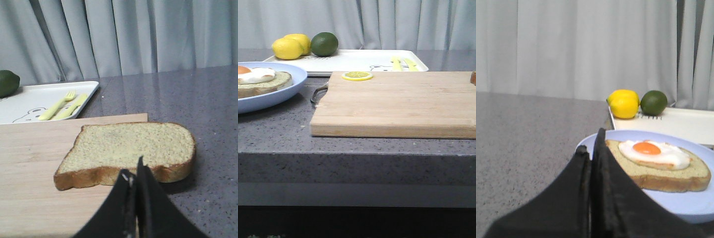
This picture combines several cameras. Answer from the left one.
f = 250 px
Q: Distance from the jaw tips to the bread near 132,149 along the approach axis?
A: 14.6 centimetres.
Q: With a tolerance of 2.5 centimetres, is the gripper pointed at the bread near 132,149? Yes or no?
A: No.
